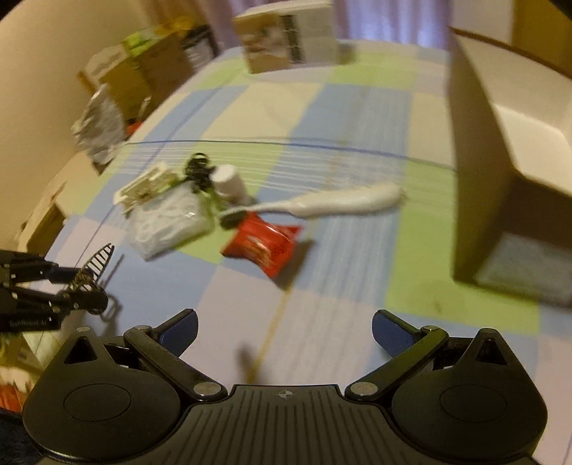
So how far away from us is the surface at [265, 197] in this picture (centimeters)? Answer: About 27.2 centimeters
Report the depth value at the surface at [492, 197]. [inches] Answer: About 4.7 inches
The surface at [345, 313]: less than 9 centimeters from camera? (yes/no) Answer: No
